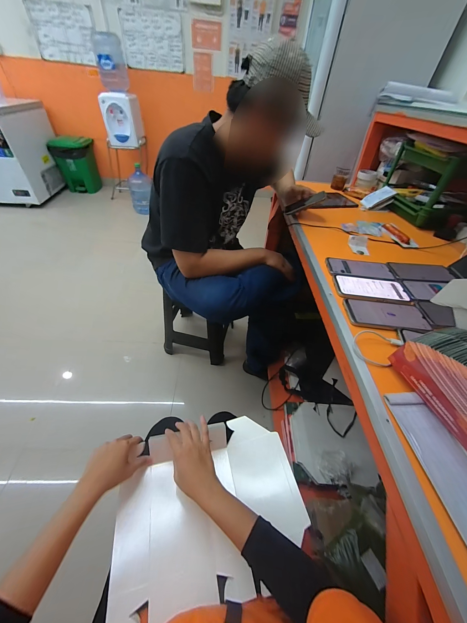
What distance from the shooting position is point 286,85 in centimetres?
58.8

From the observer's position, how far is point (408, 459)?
0.311 m

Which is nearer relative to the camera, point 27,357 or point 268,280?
point 268,280

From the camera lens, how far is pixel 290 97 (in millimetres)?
619

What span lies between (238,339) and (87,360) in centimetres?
148.2

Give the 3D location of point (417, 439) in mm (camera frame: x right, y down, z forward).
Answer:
(254, 176, 321)

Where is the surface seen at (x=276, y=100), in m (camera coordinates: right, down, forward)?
(0.116, -0.566, 0.623)

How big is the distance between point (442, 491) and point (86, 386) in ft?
7.724

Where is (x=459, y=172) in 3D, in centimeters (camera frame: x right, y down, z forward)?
(92.4, -56.7, 94.9)

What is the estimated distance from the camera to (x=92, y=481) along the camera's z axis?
1.312 feet

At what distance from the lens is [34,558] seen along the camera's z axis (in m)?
0.320

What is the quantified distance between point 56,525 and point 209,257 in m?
0.683

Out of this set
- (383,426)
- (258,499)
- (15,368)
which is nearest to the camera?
(383,426)

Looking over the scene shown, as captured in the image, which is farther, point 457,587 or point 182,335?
point 182,335

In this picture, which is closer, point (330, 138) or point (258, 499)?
point (258, 499)

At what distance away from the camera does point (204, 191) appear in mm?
673

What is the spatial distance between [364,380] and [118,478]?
1.561 ft

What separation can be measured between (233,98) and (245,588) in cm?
104.9

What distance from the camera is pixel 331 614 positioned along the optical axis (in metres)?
0.267

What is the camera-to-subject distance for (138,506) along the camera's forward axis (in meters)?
0.445

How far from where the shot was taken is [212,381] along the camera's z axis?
4.474ft

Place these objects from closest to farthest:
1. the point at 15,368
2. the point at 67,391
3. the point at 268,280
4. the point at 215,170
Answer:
the point at 215,170
the point at 268,280
the point at 15,368
the point at 67,391

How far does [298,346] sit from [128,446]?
35.07 inches
